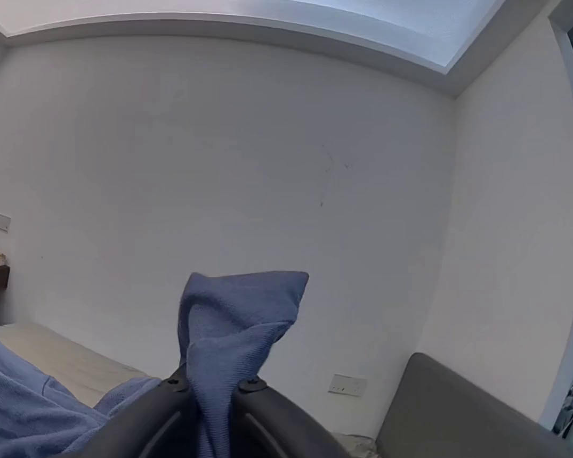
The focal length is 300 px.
Input: What's the 3D distance point column 31, row 216 to point column 336, row 38, in metres? Answer in JSON.
Output: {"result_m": 1.96}
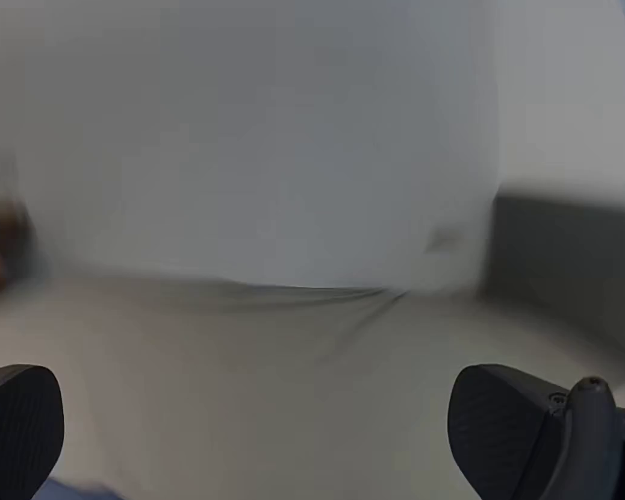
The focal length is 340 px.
Input: What's the 3D distance point column 380, row 20 to point column 218, row 394, in metres? Answer in JSON.
Output: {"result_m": 1.57}
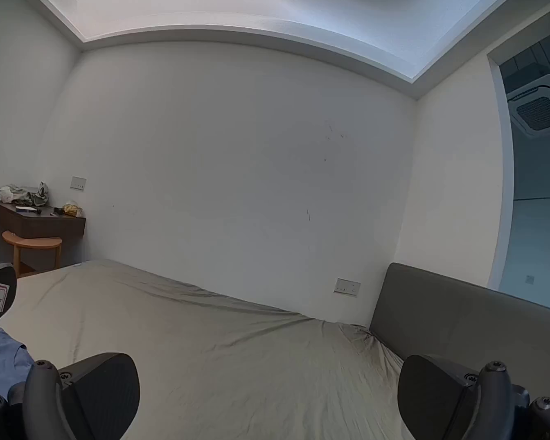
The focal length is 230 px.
Input: What's the 3D distance point column 369, row 275 to point column 180, row 269, in metres? Answer in JSON.
Output: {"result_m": 1.29}
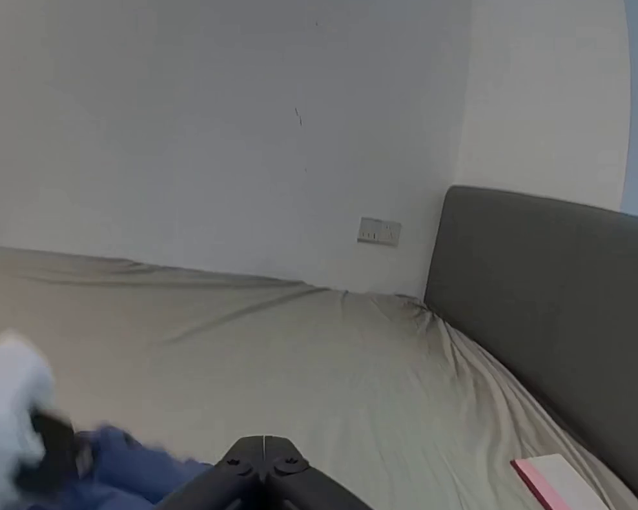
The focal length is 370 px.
Input: What's the 3D distance point column 476, row 62 to point column 423, row 338, in metres? Answer in JSON.
Output: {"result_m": 1.15}
